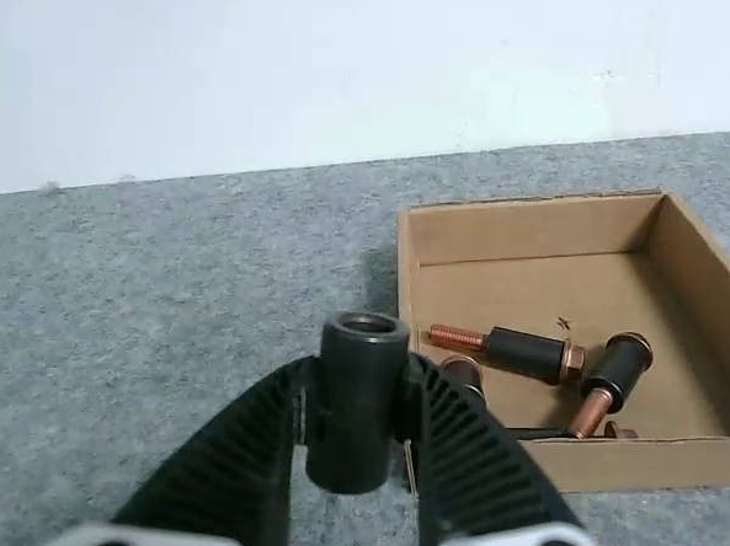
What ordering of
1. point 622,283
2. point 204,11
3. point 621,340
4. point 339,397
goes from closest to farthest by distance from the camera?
point 339,397 → point 621,340 → point 622,283 → point 204,11

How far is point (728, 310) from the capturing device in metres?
0.247

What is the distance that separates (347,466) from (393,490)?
0.368 feet

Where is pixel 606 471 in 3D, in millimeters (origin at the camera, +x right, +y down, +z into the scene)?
(89, 73, 204)

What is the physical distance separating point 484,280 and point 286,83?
0.717 feet

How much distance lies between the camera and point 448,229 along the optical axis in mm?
316

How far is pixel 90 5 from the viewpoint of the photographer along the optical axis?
38.0cm

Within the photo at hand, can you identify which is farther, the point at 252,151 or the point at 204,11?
the point at 252,151

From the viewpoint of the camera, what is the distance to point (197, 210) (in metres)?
0.413

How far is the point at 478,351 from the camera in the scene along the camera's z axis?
0.271 m

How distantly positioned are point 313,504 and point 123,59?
34.0cm

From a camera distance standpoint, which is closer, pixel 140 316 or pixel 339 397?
pixel 339 397

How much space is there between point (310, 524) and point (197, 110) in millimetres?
324

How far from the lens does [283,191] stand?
1.396ft

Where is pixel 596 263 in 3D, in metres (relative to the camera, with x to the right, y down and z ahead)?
(0.135, -0.005, 0.319)

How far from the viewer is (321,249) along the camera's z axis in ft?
1.180

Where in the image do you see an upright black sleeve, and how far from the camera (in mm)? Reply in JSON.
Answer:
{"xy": [353, 386], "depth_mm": 115}

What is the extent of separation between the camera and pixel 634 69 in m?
0.419
